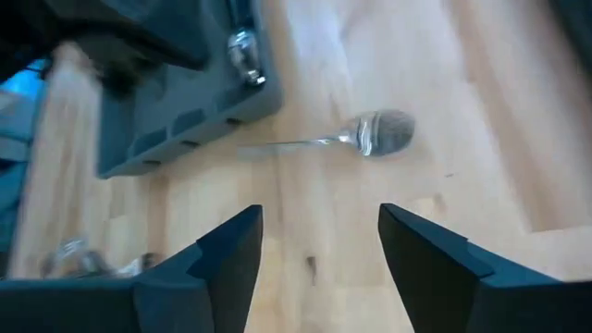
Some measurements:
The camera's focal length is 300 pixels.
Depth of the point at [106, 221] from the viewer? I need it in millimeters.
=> 382 mm from the camera.
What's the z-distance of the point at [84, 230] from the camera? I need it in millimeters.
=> Looks like 400 mm.
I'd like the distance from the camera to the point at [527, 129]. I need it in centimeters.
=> Looks like 19.8 cm.
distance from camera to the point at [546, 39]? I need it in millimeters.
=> 206 mm, roughly.
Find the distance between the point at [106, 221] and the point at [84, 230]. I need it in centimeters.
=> About 4.9 cm.
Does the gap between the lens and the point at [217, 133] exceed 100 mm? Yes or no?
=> Yes.
